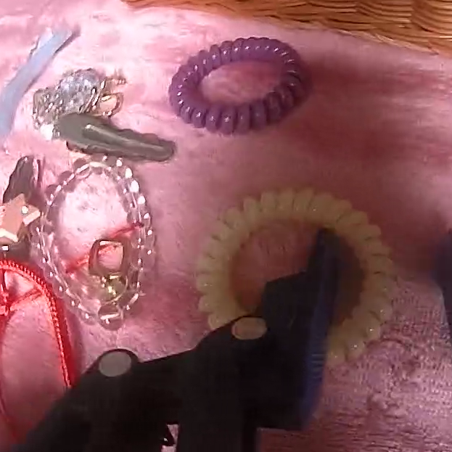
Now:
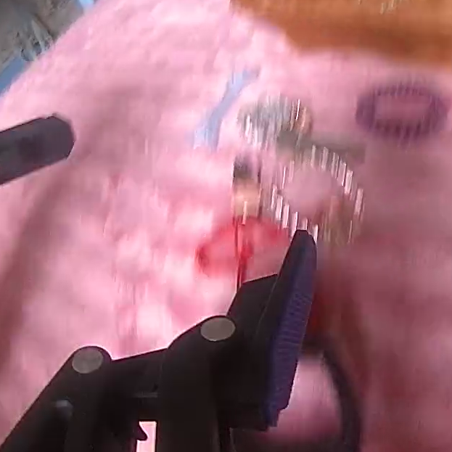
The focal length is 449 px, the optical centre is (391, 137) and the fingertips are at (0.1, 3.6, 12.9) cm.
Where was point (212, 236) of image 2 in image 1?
out of view
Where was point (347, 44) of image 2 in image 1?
out of view
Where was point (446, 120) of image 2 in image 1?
[306, 100]
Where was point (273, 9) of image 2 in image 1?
out of view
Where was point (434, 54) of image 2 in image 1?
[305, 1]
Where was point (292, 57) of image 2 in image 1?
[122, 13]
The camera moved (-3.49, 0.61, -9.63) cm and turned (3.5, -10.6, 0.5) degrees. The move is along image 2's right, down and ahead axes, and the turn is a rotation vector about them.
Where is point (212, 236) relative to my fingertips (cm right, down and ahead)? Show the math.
In image 1: out of view, so can't triangulate
Estimated depth ≈ 22.4 cm
Right of the camera ≈ -9.6 cm
Down from the camera ≈ 5.3 cm
Offset = (right, down, depth) − fingertips = (-9.6, 5.3, 22.4) − (0.1, 3.6, 12.9) = (-9.7, 1.7, 9.5) cm
Between the fingers? no
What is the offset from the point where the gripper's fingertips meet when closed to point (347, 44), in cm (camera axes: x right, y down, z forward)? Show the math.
In image 1: out of view, so can't triangulate
Estimated depth ≈ 30.3 cm
Right of the camera = (x − centre x) × depth ÷ focal length = (347 − 391) × 30.3 ÷ 449 = -3.0 cm
Down from the camera = (y − centre y) × depth ÷ focal length = (44 − 137) × 30.3 ÷ 449 = -6.3 cm
Offset = (right, down, depth) − fingertips = (-3.0, -6.3, 30.3) − (0.1, 3.6, 12.9) = (-3.1, -9.9, 17.4) cm
Between the fingers? no
